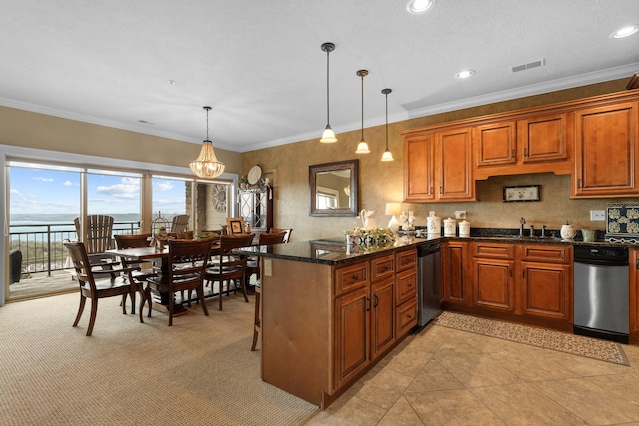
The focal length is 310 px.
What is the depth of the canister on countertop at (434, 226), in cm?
431.6
